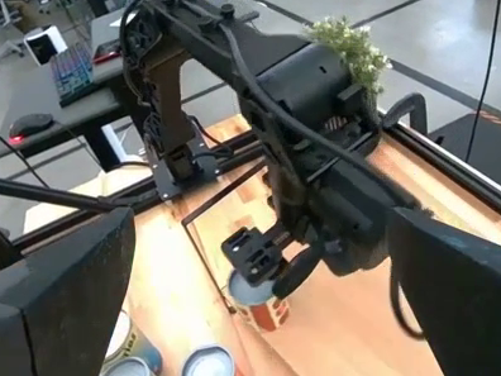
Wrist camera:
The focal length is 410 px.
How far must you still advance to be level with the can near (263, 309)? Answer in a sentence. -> The forward distance from the fingertips along the gripper's axis to the can near (263, 309) is 28.5 centimeters.
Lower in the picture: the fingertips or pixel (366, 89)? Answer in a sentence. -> The fingertips are lower in the picture.
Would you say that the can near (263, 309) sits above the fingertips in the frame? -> No.
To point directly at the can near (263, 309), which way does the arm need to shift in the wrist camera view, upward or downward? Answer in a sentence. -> In the camera picture, the jaws need to travel toward the can near (263, 309) by going down.
